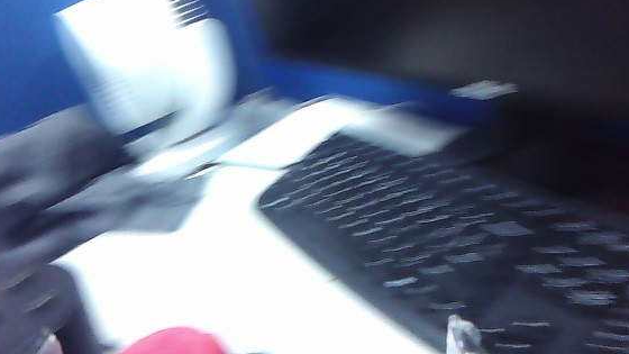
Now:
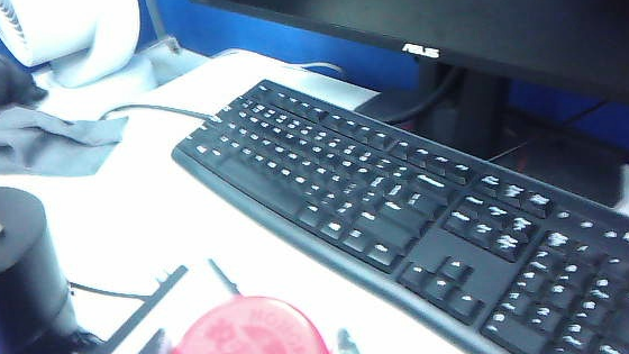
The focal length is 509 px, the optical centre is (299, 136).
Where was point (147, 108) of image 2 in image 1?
[227, 165]
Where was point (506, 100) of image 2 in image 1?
[587, 136]
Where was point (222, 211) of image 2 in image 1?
[293, 266]
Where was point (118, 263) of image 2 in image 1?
[195, 319]
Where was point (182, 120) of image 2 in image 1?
[260, 174]
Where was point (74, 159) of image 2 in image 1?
[163, 216]
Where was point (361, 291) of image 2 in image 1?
out of view
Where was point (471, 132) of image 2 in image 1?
[550, 173]
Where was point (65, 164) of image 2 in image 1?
[155, 222]
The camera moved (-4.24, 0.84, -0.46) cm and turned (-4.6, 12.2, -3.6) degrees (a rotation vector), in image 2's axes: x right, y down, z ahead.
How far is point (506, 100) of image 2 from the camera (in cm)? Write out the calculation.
In image 1: (587, 136)
Lens distortion: small
With the camera's turn undone = (587, 136) rotated by (4.6, -12.2, 3.6) degrees = (459, 110)
Parallax in x = 459 − 506 = -47 px
Pixels from centre = 459 − 299 = 160 px
Depth = (focal length × move right − pixels from centre × move ahead) / parallax = (509 × (-4.24) − 160 × (-0.46)) / (-47) = (-2158.16 − (-73.6)) / (-47) = -2084.56 / (-47) = 44.4 cm
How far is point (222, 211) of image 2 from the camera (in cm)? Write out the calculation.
In image 1: (293, 266)
Lens distortion: small
With the camera's turn undone = (293, 266) rotated by (4.6, -12.2, 3.6) degrees = (177, 222)
Parallax in x = 177 − 222 = -45 px
Pixels from centre = 177 − 299 = -122 px
Depth = (focal length × move right − pixels from centre × move ahead) / parallax = (509 × (-4.24) − (-122) × (-0.46)) / (-45) = (-2158.16 − 56.12) / (-45) = -2214.28 / (-45) = 49.2 cm
